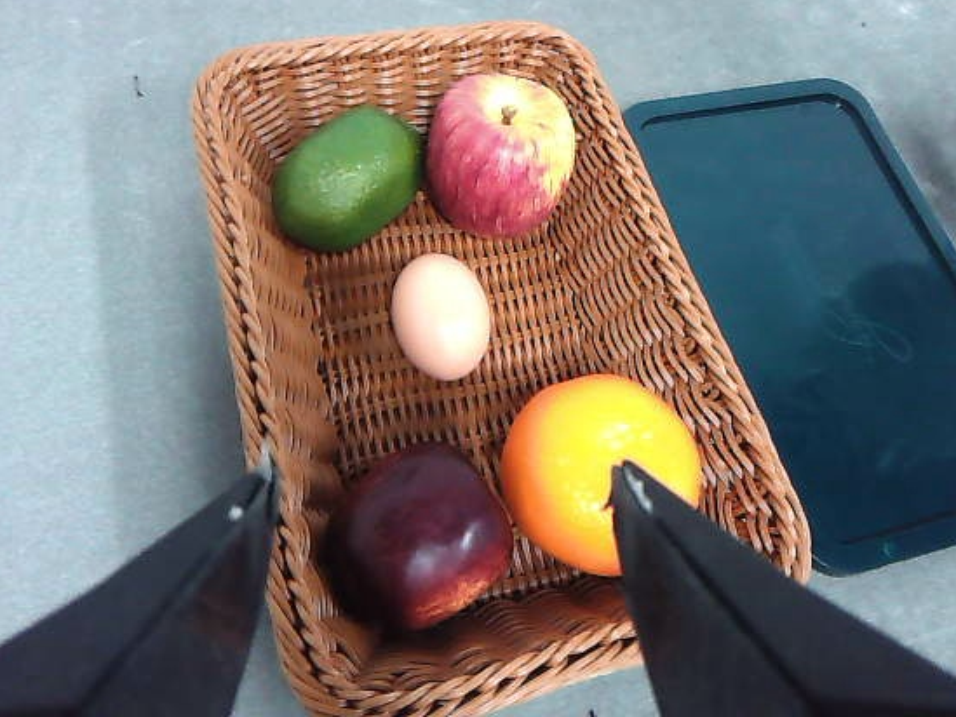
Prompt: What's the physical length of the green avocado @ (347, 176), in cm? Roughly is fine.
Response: About 8 centimeters

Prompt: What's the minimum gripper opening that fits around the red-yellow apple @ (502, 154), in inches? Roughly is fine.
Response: About 3 inches

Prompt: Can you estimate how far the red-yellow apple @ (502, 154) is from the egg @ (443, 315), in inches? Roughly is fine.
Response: About 3 inches

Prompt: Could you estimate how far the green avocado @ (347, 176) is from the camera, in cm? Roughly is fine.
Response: About 35 centimeters

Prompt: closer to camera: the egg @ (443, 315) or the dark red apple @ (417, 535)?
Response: The dark red apple

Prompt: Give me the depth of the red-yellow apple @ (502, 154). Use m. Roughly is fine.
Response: About 0.35 meters

